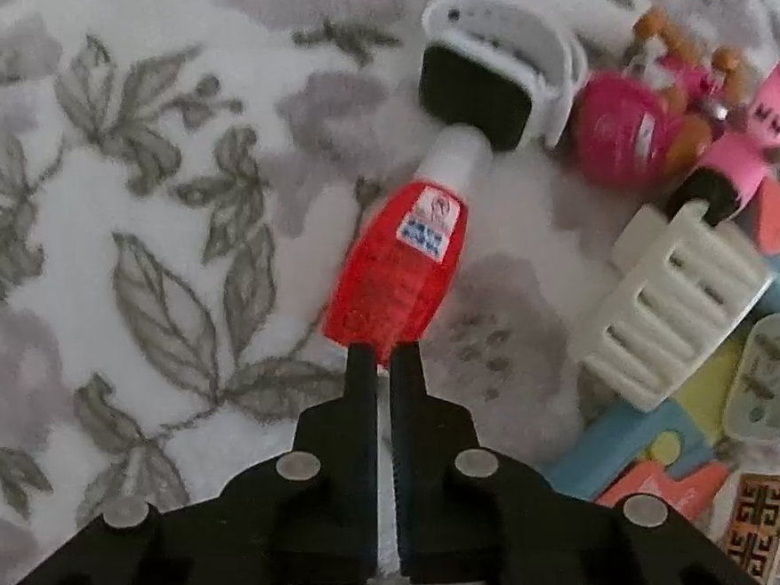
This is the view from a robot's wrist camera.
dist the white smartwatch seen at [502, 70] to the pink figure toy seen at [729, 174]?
70 millimetres.
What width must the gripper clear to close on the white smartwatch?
48 millimetres.
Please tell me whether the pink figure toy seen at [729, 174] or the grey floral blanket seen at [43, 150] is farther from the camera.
The grey floral blanket.
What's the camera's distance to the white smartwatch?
147 millimetres.
